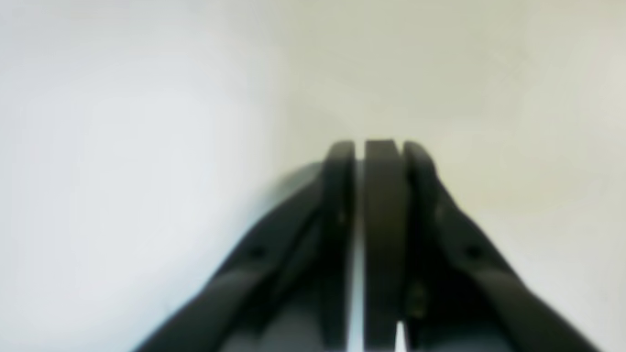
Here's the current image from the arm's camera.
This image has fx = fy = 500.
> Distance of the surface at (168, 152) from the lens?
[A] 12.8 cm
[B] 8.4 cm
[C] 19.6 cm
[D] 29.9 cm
A
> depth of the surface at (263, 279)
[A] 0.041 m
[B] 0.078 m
B
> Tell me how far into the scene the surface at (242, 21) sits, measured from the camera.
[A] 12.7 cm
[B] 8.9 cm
A
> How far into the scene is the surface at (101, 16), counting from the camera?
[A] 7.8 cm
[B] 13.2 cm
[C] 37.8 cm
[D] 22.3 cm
B
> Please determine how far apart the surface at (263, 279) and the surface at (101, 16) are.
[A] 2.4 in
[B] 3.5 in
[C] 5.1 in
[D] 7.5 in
B
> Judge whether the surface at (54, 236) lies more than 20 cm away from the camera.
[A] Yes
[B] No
B
